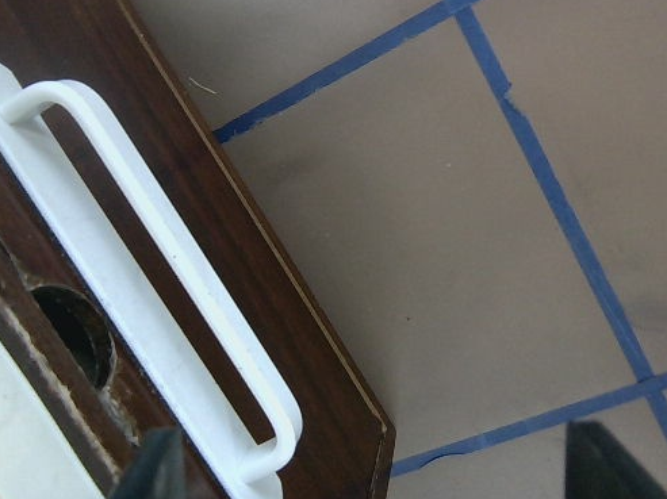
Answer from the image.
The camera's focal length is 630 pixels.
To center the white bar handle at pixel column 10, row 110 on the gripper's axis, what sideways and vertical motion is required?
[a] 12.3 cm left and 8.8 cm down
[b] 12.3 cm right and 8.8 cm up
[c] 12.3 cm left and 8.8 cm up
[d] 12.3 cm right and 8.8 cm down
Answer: c
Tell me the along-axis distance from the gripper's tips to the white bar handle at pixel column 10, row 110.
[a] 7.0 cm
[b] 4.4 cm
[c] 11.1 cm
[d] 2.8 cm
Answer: a
